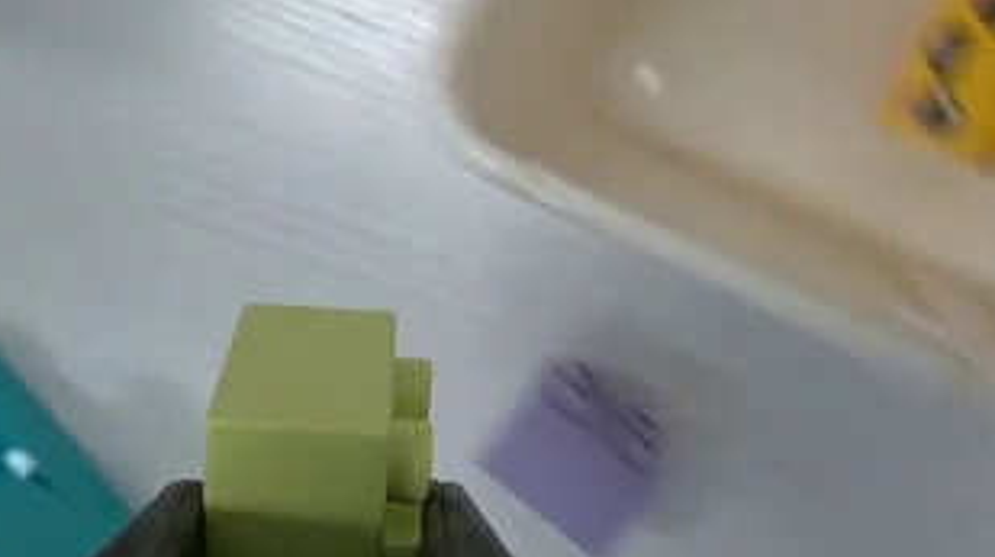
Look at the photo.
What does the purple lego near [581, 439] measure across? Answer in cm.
3.3 centimetres
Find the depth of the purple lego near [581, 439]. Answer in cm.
26.1 centimetres
